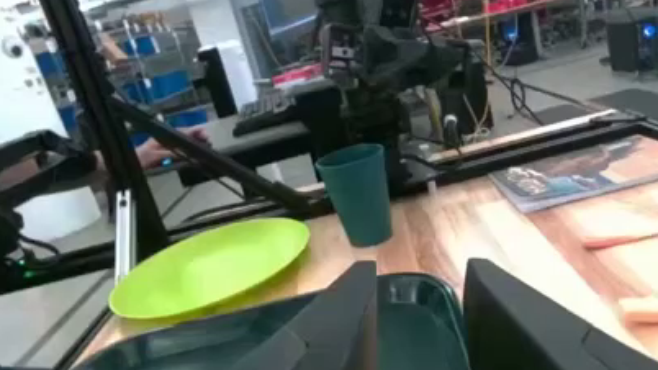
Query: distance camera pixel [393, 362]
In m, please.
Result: Estimated at 0.404 m.
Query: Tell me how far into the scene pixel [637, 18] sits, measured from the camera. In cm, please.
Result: About 417.3 cm.
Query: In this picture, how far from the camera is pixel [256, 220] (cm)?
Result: Around 76.9 cm.
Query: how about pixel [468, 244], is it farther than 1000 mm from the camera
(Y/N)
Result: N
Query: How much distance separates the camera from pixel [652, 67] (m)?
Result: The camera is 4.262 m from pixel [652, 67].
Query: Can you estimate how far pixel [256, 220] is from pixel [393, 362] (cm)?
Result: About 40.5 cm apart.
